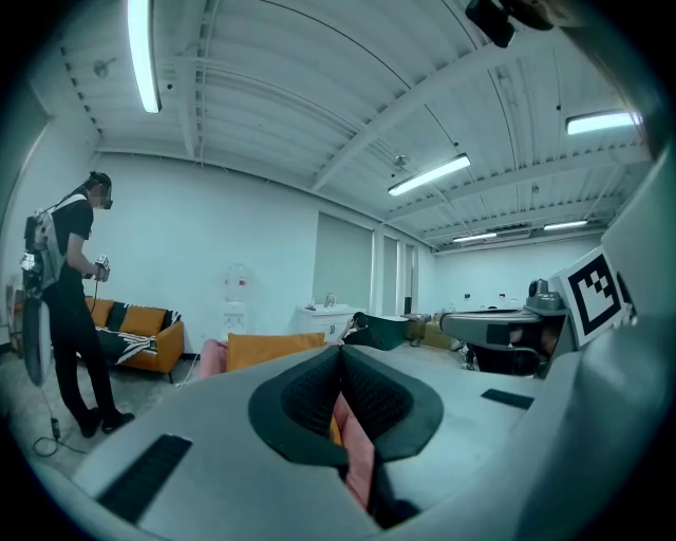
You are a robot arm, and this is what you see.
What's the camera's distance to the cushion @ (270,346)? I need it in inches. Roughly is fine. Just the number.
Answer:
22
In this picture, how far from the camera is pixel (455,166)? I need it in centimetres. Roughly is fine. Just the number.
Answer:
158
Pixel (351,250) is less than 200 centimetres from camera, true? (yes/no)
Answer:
no
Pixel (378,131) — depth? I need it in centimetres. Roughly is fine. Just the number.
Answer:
145
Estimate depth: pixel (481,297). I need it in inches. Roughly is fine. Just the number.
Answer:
170
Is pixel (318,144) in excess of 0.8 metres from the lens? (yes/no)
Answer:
yes
